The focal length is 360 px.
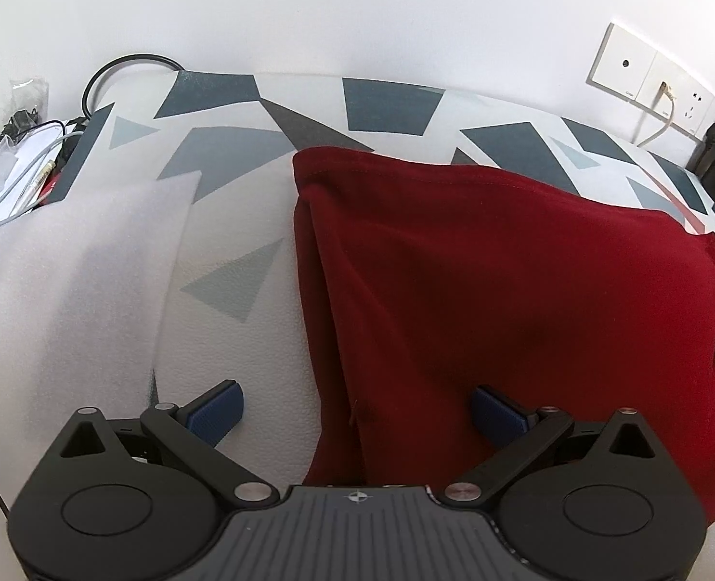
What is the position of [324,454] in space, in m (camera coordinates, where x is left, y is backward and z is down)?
(0.013, -0.128, 0.063)

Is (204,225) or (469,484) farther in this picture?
(204,225)

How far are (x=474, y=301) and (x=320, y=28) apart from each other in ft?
0.99

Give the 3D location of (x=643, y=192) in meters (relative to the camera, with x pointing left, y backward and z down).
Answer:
(-0.320, -0.298, -0.114)

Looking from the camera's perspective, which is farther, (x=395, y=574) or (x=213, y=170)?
(x=213, y=170)

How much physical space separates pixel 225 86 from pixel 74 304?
0.825ft

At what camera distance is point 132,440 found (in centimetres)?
7.8

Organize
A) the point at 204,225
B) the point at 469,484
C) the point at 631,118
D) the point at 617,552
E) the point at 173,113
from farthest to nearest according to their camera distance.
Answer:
the point at 631,118 > the point at 173,113 > the point at 204,225 > the point at 469,484 > the point at 617,552

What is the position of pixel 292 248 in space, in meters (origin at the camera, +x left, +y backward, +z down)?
(0.036, -0.195, -0.023)

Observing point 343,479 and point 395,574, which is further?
point 343,479

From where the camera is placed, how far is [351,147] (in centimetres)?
25.2

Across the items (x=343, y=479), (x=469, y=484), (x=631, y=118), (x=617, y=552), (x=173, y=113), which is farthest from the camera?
(x=631, y=118)

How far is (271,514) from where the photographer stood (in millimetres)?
52

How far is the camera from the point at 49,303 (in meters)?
0.16

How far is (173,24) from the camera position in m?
0.25

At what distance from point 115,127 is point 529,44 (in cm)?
42.9

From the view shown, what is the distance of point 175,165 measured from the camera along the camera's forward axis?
23.2 cm

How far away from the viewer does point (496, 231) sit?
0.19 meters

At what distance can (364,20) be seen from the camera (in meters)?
0.28

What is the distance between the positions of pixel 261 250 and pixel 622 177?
0.38m

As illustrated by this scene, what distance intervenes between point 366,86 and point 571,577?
374mm

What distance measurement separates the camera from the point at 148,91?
0.927 feet

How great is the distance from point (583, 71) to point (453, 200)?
1.036 ft
